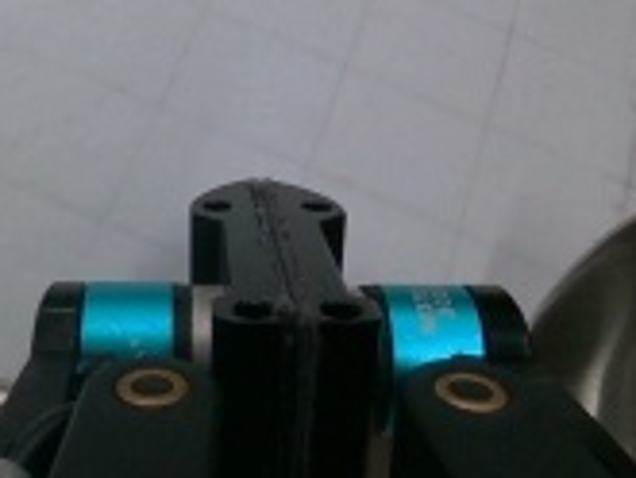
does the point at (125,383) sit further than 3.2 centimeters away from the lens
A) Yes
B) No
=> A
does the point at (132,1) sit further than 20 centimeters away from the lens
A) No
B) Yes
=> A
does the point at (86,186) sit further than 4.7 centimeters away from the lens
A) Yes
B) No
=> A
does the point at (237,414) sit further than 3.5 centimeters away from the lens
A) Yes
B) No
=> A
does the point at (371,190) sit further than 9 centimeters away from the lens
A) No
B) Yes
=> B
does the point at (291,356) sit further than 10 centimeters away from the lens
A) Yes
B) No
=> B
